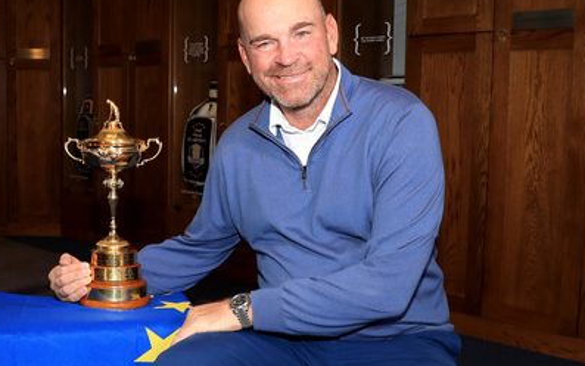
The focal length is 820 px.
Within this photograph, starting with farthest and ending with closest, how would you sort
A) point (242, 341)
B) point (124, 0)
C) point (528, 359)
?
point (124, 0), point (528, 359), point (242, 341)

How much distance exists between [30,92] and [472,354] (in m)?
4.25

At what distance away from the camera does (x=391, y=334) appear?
163cm

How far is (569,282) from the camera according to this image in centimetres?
359

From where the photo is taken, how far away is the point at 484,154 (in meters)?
3.83

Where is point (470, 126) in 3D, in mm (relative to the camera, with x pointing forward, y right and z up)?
(3856, 817, 260)

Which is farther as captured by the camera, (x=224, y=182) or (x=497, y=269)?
(x=497, y=269)

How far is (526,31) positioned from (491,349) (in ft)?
4.59

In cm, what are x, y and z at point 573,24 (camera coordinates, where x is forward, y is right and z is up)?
(351, 116, 65)

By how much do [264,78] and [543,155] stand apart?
2184 millimetres

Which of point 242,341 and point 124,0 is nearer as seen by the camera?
point 242,341

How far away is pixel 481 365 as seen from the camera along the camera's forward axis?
3.48m

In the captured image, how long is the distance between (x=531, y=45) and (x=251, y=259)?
206 centimetres

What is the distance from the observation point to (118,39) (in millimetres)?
5798

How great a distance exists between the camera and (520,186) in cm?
371

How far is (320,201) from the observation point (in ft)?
5.54

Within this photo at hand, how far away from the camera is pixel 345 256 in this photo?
1704 mm

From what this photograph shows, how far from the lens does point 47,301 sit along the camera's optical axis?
180cm

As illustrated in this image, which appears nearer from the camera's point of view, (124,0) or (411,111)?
(411,111)

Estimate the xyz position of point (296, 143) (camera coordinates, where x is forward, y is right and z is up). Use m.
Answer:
(1.83, 0.01, 0.09)

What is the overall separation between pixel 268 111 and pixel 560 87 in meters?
2.09

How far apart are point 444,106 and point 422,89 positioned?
14cm

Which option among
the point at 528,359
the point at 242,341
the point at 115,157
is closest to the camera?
the point at 242,341
